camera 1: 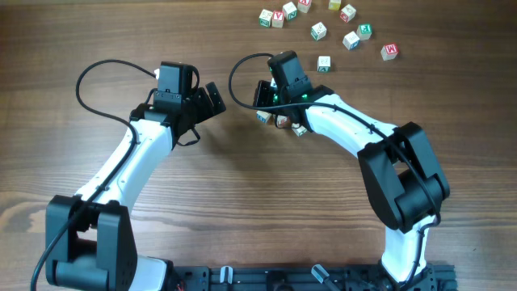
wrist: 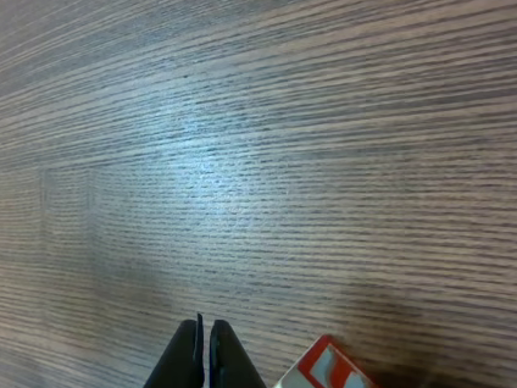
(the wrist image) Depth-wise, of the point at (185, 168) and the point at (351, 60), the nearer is the point at (351, 60).
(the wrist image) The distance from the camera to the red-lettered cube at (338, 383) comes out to 11.1 centimetres.
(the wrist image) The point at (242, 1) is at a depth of 14.5 centimetres.
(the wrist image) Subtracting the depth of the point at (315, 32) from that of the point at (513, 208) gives -2.1 centimetres.
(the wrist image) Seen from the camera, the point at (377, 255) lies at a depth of 12.6 centimetres.
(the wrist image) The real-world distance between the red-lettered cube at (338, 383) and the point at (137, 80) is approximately 13.6 centimetres.
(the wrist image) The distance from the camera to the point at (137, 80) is 16.5 centimetres.
